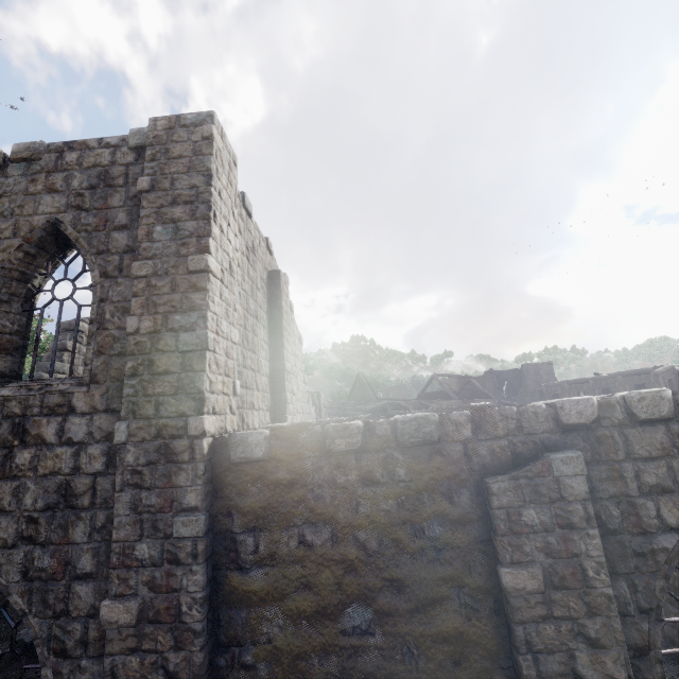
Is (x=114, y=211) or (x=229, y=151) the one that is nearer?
(x=114, y=211)

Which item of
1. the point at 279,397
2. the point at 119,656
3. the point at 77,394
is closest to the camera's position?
the point at 119,656

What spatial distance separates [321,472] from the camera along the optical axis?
5.12 metres

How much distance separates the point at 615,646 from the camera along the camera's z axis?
414 centimetres

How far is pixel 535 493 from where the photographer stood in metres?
4.58

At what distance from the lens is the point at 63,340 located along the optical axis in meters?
14.4

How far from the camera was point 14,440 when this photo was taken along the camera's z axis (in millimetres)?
5461

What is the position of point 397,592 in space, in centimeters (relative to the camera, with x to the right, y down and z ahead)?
(80, 351, 470)

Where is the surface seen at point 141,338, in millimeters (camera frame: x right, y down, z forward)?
(-3167, -8, 5434)

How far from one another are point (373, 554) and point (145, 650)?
3.20m

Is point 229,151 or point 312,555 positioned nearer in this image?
point 312,555

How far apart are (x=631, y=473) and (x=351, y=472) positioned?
3999 millimetres

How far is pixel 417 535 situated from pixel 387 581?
74 cm

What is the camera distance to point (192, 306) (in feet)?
18.1

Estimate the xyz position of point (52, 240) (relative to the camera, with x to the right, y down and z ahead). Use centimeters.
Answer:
(-555, -192, 657)

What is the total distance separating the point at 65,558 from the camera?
16.4 ft

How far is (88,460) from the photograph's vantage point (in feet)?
17.5

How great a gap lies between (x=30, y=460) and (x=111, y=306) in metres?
2.73

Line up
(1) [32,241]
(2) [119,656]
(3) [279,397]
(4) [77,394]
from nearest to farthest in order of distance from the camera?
(2) [119,656] → (4) [77,394] → (1) [32,241] → (3) [279,397]

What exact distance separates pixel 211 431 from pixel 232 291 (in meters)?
2.77

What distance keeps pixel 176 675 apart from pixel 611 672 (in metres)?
5.37

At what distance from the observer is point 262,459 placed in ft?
16.9

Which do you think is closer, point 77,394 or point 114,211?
point 77,394
